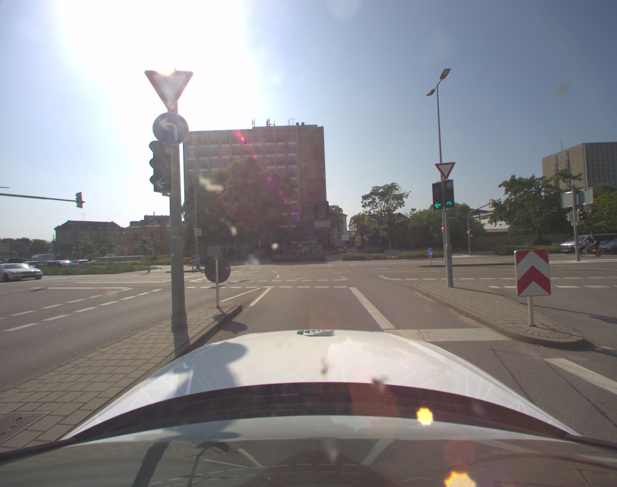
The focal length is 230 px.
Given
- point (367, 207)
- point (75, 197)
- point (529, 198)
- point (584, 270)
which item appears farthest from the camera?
point (367, 207)

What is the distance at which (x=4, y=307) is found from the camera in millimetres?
7716

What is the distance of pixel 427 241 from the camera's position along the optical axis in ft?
143

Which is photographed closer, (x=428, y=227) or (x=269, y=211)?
(x=428, y=227)

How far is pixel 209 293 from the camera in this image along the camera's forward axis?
804 centimetres

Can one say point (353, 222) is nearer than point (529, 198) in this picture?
No

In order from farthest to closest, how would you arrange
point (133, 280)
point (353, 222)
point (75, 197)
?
point (353, 222)
point (75, 197)
point (133, 280)

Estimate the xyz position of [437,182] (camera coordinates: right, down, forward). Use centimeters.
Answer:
(379, -181, 704)

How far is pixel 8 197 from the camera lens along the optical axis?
1373 centimetres

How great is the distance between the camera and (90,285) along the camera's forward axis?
1228cm

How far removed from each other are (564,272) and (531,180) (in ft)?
114

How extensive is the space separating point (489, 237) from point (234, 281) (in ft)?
170

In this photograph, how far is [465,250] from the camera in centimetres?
3399

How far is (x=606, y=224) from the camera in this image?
118ft

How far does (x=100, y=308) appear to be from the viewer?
6.56m

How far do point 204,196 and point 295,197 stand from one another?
33.4m

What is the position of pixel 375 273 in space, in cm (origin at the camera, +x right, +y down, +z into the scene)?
(328, 163, 1210)

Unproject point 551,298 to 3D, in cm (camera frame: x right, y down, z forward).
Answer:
(608, 141, 587)

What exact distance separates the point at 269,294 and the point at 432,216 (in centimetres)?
3299

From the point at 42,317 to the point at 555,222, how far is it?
159 feet

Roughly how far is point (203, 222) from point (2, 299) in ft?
110

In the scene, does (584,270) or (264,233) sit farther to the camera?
(264,233)

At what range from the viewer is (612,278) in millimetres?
7876
